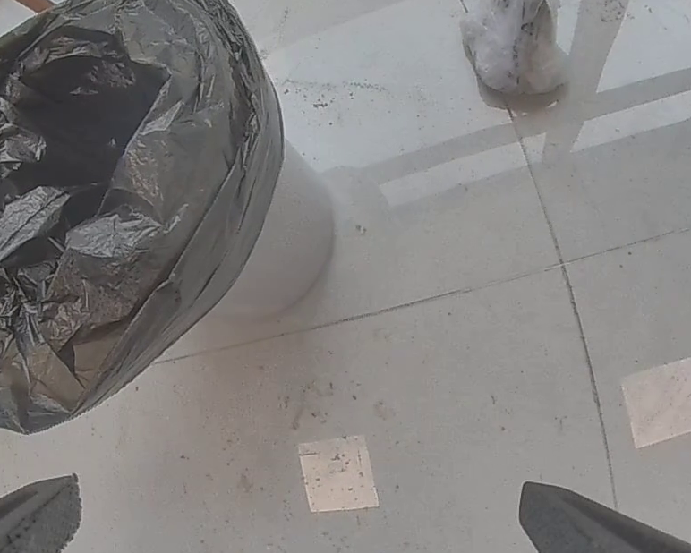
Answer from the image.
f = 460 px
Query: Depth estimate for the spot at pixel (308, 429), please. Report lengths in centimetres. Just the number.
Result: 43.2
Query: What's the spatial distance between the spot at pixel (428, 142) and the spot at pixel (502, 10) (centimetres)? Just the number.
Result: 13.8
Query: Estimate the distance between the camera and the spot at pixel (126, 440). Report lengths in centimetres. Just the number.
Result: 49.3
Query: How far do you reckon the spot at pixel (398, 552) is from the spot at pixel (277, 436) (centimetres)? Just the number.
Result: 15.9
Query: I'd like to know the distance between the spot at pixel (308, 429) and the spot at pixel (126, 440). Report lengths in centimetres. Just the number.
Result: 23.4
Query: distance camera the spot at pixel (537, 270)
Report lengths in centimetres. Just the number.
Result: 38.8
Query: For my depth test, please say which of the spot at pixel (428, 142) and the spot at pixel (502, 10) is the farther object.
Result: spot at pixel (428, 142)
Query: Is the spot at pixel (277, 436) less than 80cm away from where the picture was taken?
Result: yes
